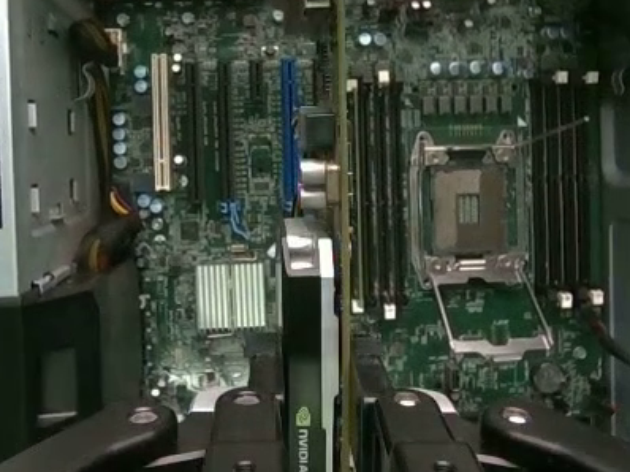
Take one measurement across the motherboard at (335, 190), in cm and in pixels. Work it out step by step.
Physical span ≈ 30.2 cm
Endpoints: (136, 197), (597, 181)
Apparent span = √((597 - 136)² + (197 - 181)²) = 461 px
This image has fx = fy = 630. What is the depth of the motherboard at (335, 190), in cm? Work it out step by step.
Depth = focal length × physical span / apparent span = 630 × 30.2 / 461 = 41.3 cm
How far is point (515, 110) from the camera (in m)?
0.410
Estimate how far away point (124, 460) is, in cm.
9.0
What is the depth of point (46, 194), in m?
0.298
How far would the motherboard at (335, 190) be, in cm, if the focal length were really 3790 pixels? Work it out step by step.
Depth = focal length × physical span / apparent span = 3790 × 30.2 / 461 = 248.3 cm
